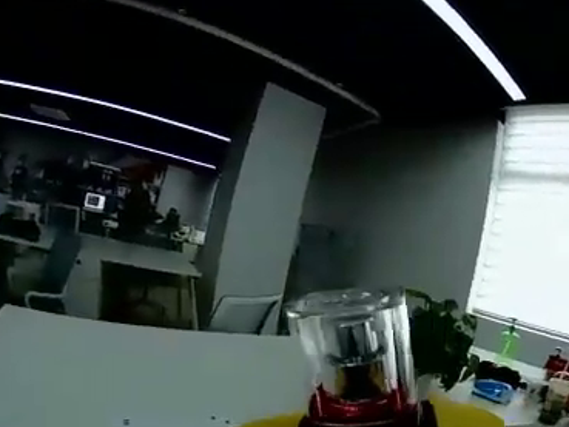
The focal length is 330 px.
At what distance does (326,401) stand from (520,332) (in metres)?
2.467

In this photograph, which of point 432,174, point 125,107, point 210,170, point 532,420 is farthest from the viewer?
point 210,170

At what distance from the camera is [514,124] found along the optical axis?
7.294 feet

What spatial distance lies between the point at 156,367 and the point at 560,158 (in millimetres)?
2785

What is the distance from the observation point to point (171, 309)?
3.438 meters

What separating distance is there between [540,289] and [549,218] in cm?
54.6

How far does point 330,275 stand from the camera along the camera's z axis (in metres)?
3.608

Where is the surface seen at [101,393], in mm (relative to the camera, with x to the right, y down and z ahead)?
(-447, 373, 573)

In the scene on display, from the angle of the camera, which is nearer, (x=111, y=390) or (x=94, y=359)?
(x=111, y=390)

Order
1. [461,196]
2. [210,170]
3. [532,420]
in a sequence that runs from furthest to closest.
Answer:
[210,170] → [461,196] → [532,420]

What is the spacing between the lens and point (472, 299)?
217.5cm

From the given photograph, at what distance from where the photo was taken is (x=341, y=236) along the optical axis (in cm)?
363.9

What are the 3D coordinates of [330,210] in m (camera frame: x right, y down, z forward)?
(0.559, -0.038, 3.933)

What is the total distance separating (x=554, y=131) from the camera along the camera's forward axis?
1.879m

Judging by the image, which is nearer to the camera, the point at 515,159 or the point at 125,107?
the point at 515,159

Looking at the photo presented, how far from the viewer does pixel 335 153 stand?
13.755 ft

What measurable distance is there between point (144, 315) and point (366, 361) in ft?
12.014

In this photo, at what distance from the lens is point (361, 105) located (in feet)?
10.437

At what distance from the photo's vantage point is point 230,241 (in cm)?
296.2

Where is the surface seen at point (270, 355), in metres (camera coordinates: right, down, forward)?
(-0.066, 0.495, 1.081)

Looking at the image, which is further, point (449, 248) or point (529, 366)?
point (449, 248)

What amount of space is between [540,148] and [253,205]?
2.565 m

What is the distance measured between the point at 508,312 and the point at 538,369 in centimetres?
83.7
